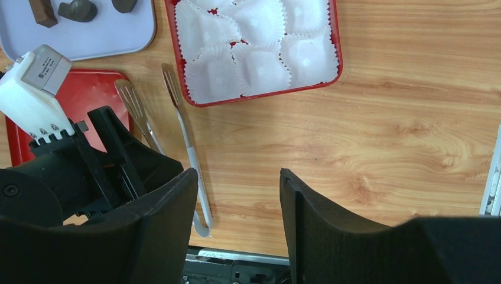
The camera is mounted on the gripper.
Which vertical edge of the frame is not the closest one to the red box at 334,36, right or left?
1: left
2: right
1
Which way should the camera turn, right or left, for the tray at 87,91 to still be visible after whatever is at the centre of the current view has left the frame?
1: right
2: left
2
